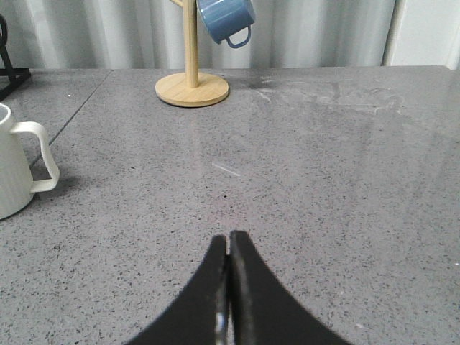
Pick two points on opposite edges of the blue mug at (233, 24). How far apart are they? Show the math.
Real size ~ 7.2 cm
Endpoints: (204, 24), (251, 24)
Size in pixels = 251 - 204 = 47 px
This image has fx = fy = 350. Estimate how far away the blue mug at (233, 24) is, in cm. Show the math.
Distance = focal length * real size / size in pixels = 350 * 7.2 / 47 = 53.6 cm
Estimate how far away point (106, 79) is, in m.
0.673
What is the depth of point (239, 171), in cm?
42.0
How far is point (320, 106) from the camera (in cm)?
56.9
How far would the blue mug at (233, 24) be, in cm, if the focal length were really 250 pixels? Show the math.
Distance = focal length * real size / size in pixels = 250 * 7.2 / 47 = 38.3 cm
